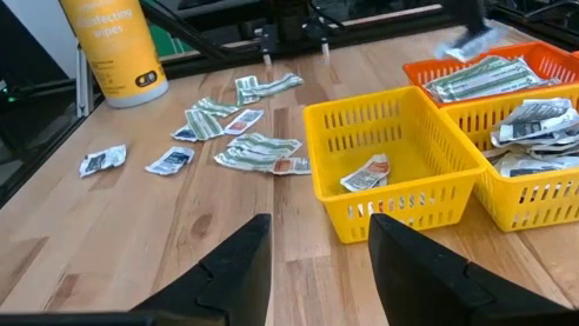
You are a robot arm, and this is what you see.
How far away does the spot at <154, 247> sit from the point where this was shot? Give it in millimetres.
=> About 328 millimetres
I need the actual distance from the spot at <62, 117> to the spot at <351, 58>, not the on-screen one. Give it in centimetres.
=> About 49.9 centimetres
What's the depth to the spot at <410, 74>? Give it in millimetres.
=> About 406 millimetres
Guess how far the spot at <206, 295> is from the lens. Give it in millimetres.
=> About 63 millimetres
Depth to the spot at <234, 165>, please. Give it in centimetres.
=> About 41.6 centimetres
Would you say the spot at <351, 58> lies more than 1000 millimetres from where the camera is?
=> Nope
